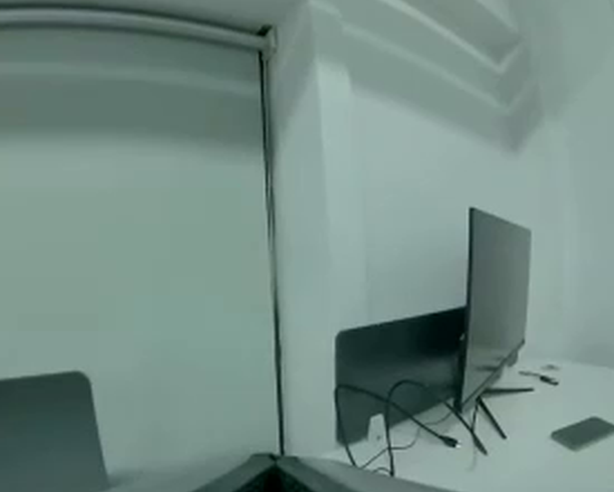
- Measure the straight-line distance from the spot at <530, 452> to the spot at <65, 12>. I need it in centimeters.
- 138.6 centimeters
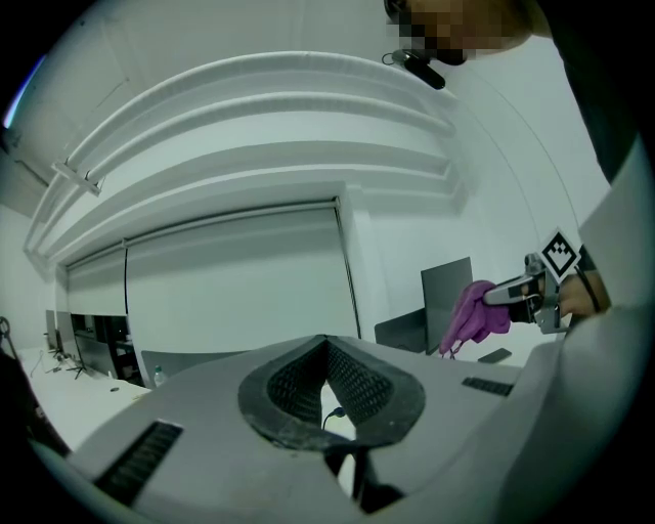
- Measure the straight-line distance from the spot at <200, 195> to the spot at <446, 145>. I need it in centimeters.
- 196.2 centimeters
